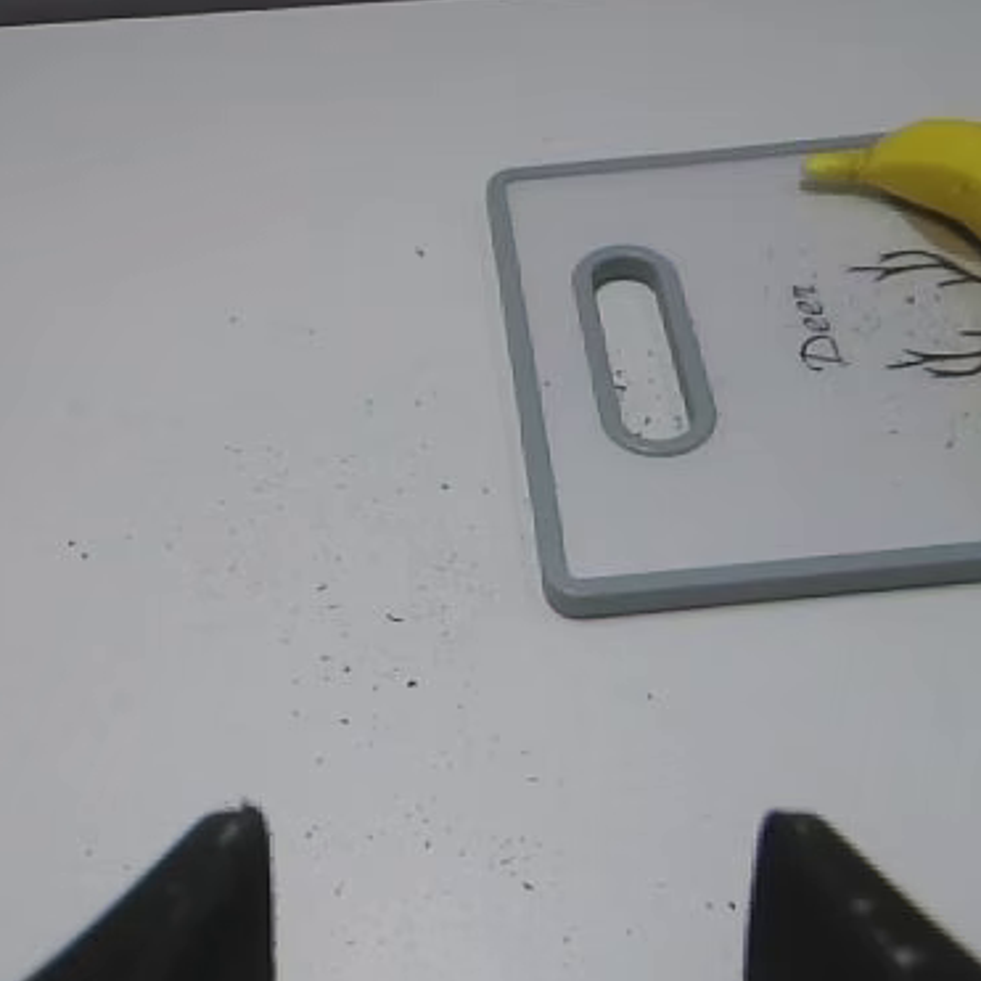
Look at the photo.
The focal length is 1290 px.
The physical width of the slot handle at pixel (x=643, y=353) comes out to 0.041 m.
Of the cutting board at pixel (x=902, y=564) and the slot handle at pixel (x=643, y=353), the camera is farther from the slot handle.
